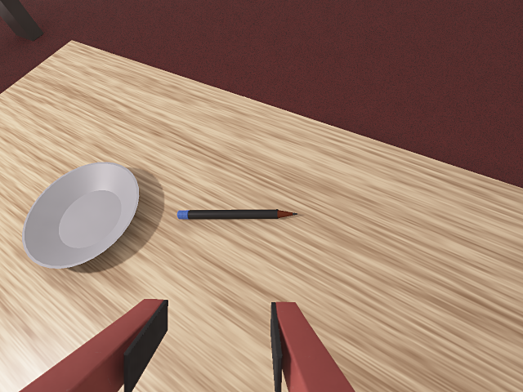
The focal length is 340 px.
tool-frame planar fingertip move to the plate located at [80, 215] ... Left 8.3 inches, then up 0.3 inches
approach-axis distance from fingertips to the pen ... 9.4 inches
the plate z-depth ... 16.9 inches
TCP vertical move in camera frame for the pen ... Up
